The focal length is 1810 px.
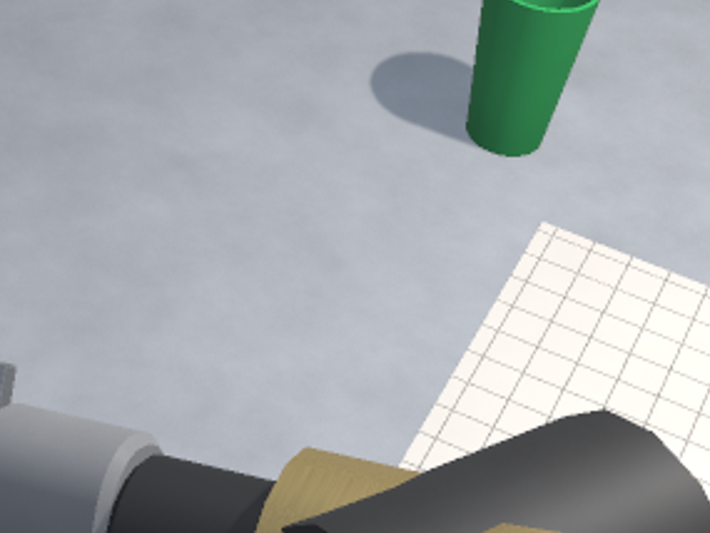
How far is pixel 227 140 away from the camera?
1.10 metres

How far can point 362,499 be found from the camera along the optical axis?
21.20 inches

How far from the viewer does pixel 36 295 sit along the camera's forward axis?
978mm

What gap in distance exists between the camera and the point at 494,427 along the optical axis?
0.96m

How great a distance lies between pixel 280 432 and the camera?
931 mm

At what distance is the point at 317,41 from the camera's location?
1190 mm

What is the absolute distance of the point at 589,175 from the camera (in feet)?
3.70
